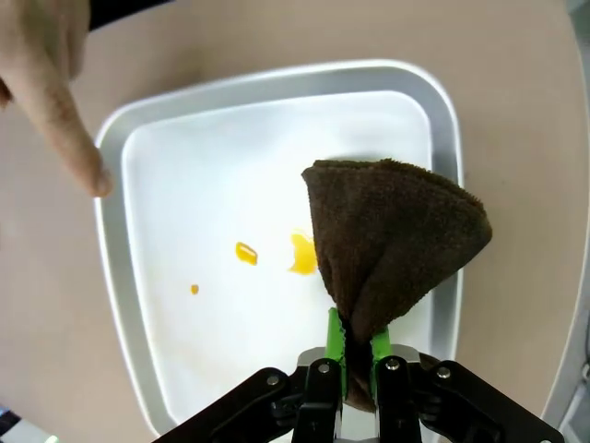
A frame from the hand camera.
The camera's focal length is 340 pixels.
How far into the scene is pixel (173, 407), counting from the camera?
Looks like 32 centimeters.
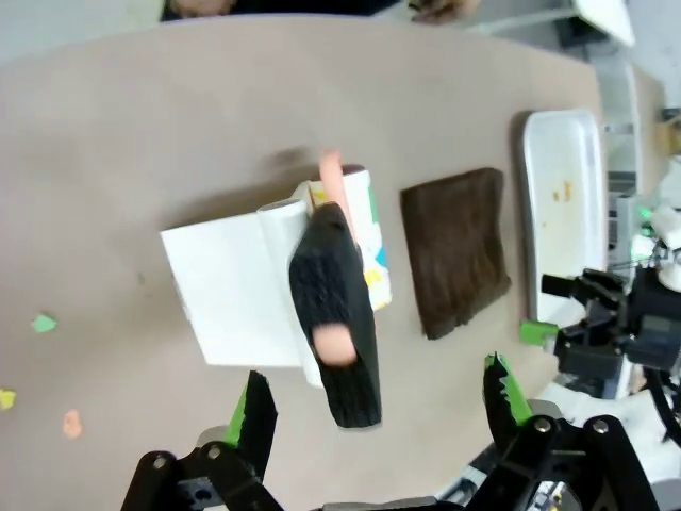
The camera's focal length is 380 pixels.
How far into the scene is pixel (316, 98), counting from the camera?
Looks like 29 centimeters.
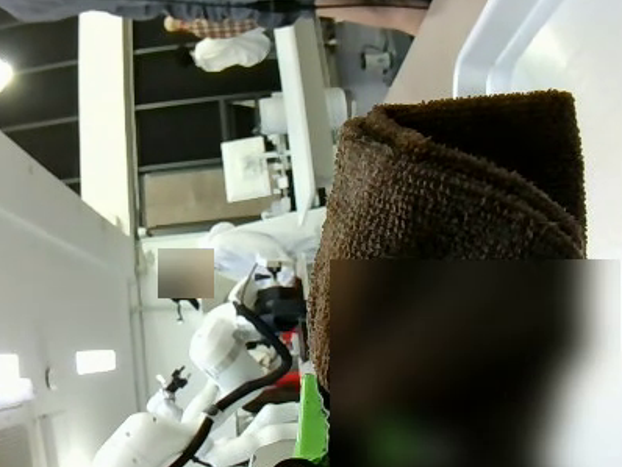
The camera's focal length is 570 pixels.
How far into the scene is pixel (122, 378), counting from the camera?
Looks like 486 centimeters.
